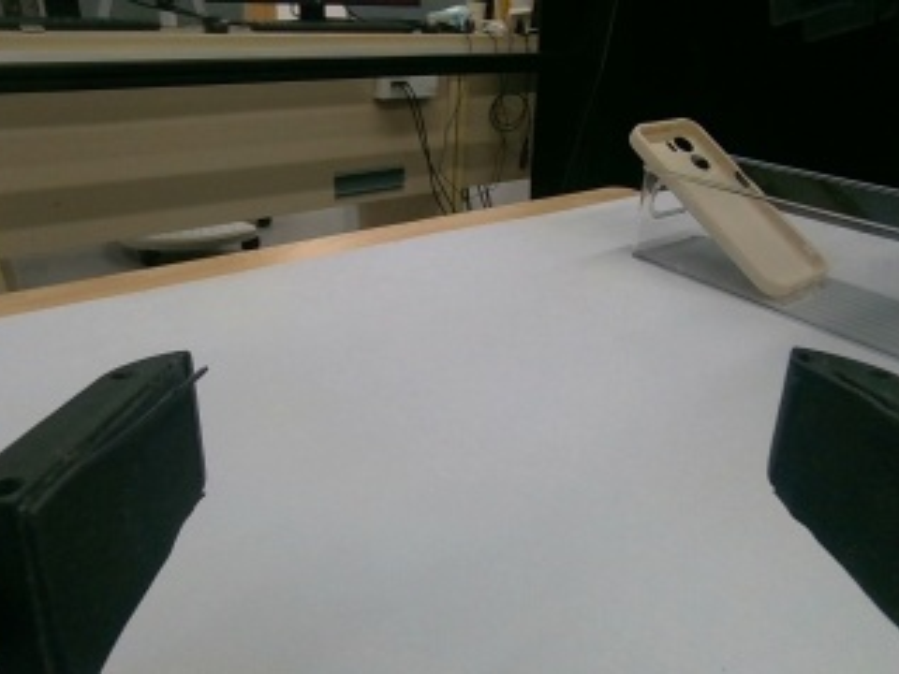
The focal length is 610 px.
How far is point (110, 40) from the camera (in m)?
1.177
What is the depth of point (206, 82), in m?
1.051
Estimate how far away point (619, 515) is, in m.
0.237
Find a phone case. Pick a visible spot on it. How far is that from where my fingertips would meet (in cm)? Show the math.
Where the fingertips would meet: pixel (471, 377), depth ≈ 11.4 cm
Phone case: pixel (759, 240), depth ≈ 44.2 cm
Forward = object depth − fingertip depth = 44.2 − 11.4 = 32.8 cm
Right of the fingertips ≈ 23.8 cm
Down from the fingertips ≈ -7.8 cm
Distance = √(forward² + right² + down²) = √(32.8² + 23.8² + (-7.8)²) = 41.3 cm
